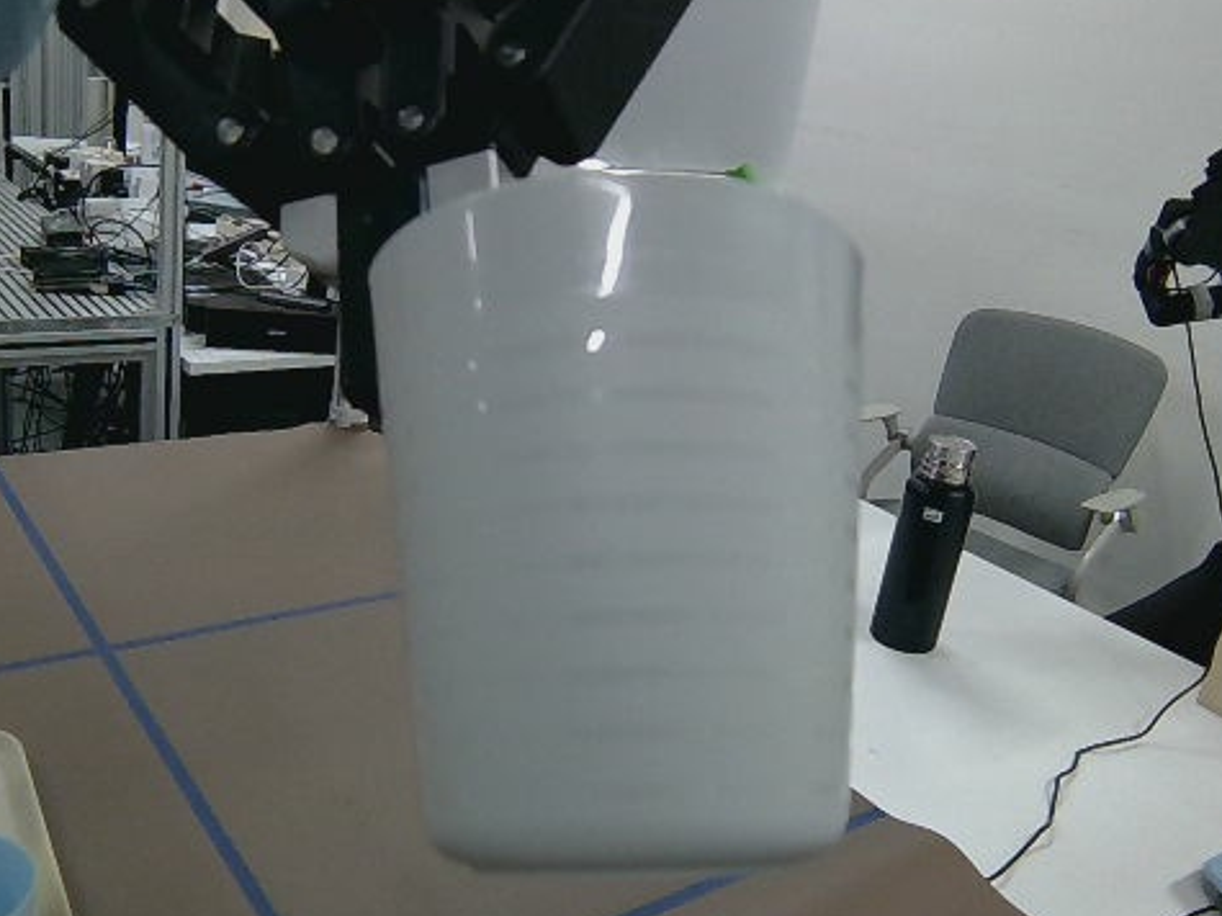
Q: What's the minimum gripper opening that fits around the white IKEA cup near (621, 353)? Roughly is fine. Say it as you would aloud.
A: Seven centimetres
